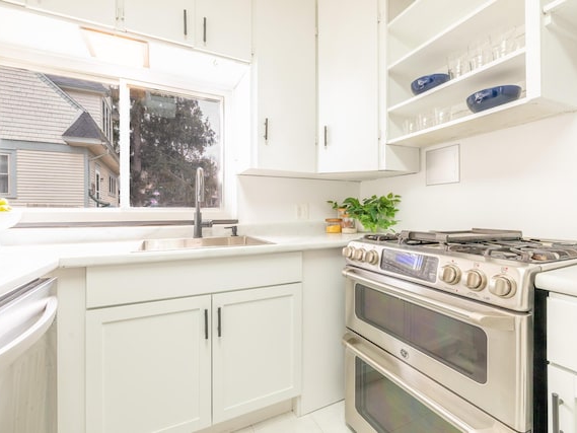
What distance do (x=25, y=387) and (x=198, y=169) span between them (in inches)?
49.0

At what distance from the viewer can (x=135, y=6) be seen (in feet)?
4.69

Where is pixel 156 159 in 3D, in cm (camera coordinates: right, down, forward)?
(-86, -37, 190)

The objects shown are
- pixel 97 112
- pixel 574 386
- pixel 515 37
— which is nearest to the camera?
pixel 574 386

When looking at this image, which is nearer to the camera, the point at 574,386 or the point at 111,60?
the point at 574,386

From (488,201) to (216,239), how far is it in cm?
155

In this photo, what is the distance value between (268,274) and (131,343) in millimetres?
611

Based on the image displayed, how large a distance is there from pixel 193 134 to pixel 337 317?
5.04 feet

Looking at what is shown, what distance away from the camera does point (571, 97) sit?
3.61ft

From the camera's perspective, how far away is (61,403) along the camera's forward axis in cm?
106

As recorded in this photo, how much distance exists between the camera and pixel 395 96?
5.51ft

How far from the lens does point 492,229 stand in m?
1.39

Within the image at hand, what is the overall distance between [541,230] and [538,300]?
2.32 feet

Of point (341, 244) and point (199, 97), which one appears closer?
point (341, 244)

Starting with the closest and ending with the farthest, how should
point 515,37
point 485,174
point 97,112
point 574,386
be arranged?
point 574,386
point 515,37
point 485,174
point 97,112

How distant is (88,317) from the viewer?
1.09 metres

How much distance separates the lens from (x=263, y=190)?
2.02 m

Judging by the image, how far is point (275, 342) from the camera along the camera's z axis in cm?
141

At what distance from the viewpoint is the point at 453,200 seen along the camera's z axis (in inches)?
64.7

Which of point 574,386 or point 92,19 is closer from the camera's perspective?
point 574,386

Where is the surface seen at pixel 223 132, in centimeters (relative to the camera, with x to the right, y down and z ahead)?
(-47, -61, 209)

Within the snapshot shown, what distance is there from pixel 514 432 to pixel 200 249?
3.85ft

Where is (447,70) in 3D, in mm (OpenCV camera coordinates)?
(889, -813, 1573)
